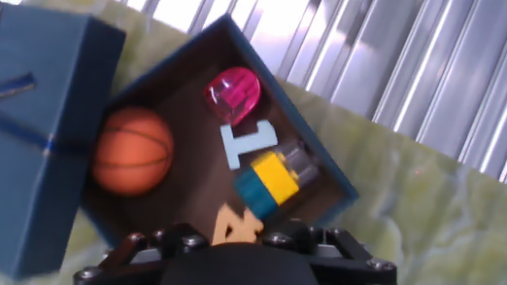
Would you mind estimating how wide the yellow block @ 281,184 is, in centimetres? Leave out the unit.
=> 2.0
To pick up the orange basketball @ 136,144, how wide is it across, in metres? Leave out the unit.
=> 0.051
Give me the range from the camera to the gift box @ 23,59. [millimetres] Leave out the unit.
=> 264
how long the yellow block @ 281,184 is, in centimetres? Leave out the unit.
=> 3.5
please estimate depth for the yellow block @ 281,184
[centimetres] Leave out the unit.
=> 32.1
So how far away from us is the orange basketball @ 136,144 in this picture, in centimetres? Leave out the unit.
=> 29.0
